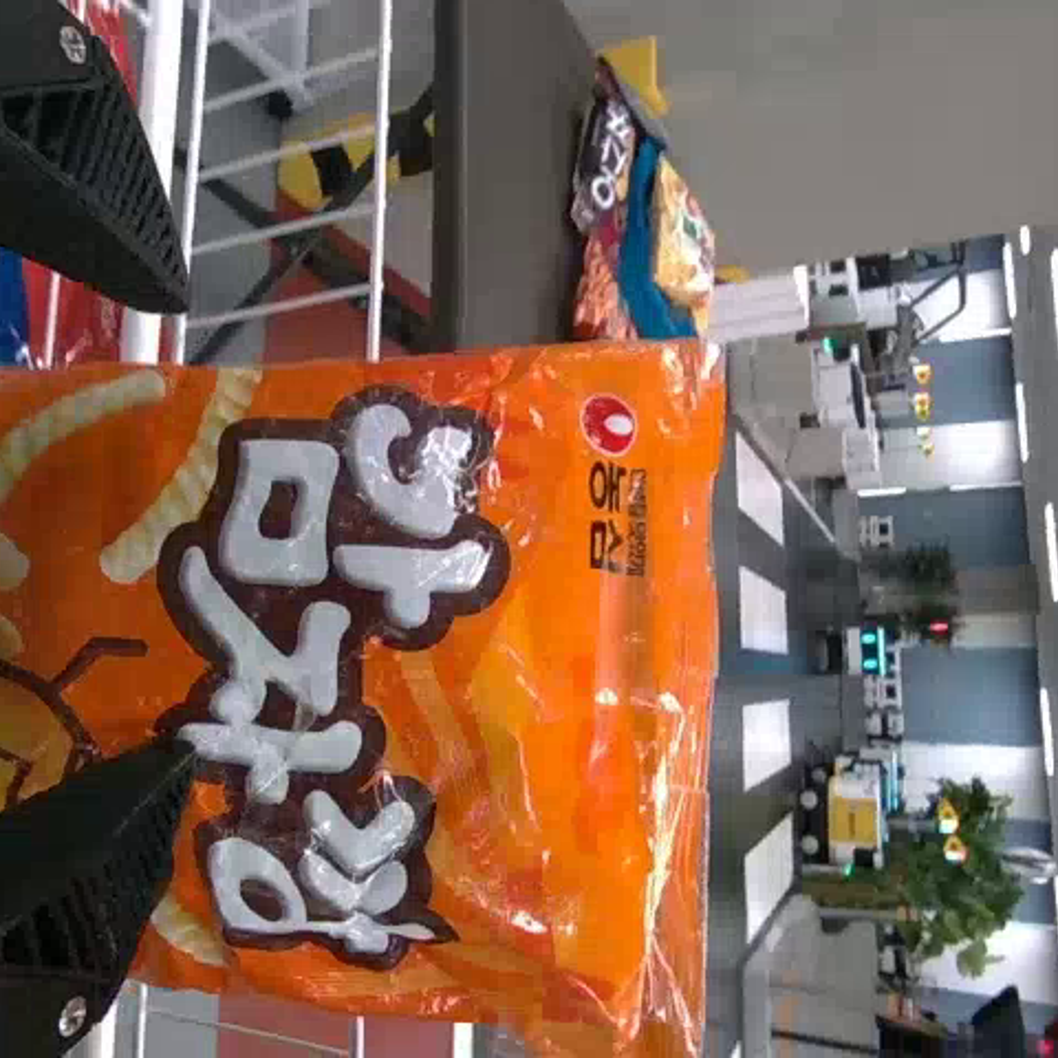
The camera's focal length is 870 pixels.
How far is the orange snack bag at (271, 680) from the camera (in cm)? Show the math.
Physical size ≈ 13.3 cm
Edge pixels: (271, 371), (271, 992)
Apparent size = 992 - 371 = 621 px
Depth = focal length * physical size / apparent size = 870 * 13.3 / 621 = 18.6 cm
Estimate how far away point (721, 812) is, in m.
4.778
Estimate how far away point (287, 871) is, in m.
0.171
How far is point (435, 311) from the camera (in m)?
0.921
